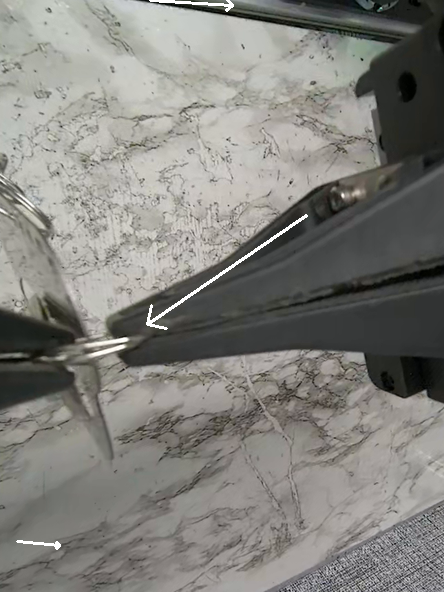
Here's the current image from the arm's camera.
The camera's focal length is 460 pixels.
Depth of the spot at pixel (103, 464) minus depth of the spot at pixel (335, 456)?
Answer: -13.6 cm.
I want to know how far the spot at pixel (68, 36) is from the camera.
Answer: 41.0 cm.
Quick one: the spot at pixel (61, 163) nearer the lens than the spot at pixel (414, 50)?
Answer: No.
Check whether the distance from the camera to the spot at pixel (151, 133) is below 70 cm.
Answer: Yes.
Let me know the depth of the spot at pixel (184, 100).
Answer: 45.1 cm.
